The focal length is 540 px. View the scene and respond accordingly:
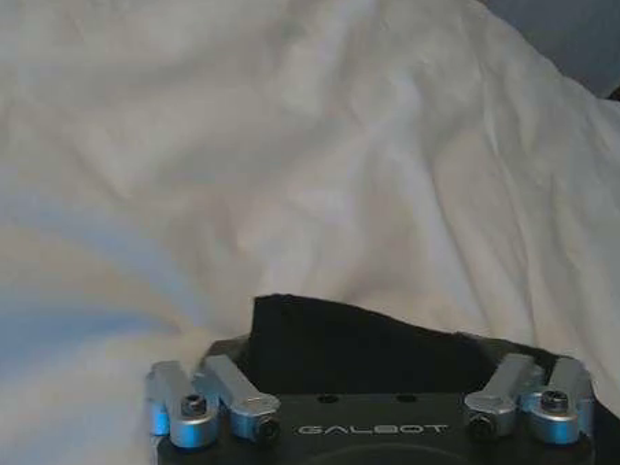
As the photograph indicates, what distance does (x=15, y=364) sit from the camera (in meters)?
0.153

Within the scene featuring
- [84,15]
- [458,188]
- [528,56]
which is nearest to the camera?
[84,15]

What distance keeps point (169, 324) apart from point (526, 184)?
40.5 centimetres

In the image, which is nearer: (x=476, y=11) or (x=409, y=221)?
(x=409, y=221)

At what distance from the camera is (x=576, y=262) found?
44.8cm

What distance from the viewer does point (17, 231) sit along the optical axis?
6.83 inches

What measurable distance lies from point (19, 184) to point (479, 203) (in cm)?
30.4

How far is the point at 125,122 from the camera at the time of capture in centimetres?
24.9

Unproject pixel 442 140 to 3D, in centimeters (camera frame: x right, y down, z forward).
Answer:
(10.9, -7.5, 43.9)

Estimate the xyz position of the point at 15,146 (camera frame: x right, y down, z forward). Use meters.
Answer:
(-0.109, -0.032, 0.202)

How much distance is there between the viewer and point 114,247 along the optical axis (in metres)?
0.196

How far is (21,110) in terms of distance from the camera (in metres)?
0.217

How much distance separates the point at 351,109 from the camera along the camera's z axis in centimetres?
38.7

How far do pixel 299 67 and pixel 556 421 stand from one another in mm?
318

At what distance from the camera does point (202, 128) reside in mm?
279

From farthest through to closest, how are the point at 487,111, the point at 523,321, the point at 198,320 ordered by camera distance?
the point at 487,111 > the point at 523,321 > the point at 198,320

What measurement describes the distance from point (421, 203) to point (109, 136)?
19.0 centimetres

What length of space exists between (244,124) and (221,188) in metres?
0.064

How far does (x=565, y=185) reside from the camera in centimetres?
59.0

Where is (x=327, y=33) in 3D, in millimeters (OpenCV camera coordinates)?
(15, -175, 471)

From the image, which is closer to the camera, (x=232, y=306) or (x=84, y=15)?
(x=232, y=306)

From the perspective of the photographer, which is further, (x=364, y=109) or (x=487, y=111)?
(x=487, y=111)

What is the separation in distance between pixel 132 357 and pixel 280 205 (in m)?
0.119
